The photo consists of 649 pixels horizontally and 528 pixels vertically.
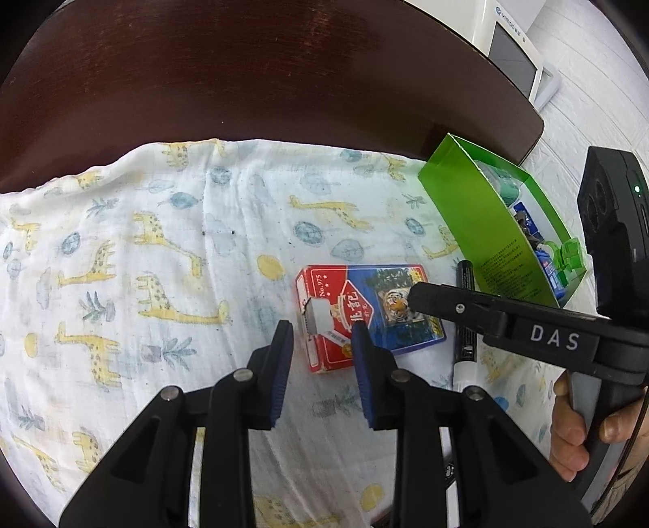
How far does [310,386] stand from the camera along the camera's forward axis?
0.121m

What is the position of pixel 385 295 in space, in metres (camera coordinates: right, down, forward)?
(0.036, 0.018, 0.142)

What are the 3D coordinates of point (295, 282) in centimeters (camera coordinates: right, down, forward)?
(-1.8, 1.0, 15.0)

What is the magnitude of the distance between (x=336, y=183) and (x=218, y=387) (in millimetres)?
185

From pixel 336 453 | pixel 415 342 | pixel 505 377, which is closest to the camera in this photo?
pixel 336 453

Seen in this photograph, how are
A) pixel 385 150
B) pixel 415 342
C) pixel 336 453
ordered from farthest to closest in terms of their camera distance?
pixel 385 150 → pixel 415 342 → pixel 336 453

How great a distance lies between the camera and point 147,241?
130 millimetres

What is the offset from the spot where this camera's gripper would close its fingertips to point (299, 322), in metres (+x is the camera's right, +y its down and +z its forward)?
(-0.014, -0.002, 0.008)

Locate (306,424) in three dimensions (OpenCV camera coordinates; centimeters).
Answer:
(-0.9, 8.2, 10.9)

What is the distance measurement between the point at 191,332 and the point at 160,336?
0.019 m

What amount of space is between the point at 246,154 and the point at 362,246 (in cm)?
11.4

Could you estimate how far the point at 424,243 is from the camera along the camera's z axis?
20.8cm

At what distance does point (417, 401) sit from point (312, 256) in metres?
0.117

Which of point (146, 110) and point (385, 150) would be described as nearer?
point (146, 110)

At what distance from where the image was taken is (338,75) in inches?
5.62

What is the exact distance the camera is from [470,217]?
0.674ft

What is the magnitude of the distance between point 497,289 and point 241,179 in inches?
9.39

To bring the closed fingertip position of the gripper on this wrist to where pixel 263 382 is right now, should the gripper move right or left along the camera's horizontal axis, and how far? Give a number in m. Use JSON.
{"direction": "left", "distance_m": 0.021}

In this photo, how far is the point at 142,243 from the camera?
0.421 ft

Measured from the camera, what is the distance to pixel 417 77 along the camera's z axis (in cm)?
15.5

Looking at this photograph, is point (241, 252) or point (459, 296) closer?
point (459, 296)

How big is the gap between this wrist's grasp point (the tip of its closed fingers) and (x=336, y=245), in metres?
0.066

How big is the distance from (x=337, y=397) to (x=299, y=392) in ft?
0.071

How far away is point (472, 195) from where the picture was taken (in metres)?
0.198

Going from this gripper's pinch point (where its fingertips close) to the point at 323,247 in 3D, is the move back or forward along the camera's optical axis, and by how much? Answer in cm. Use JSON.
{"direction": "forward", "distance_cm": 3.9}

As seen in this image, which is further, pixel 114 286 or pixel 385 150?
pixel 385 150

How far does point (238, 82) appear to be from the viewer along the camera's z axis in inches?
4.93
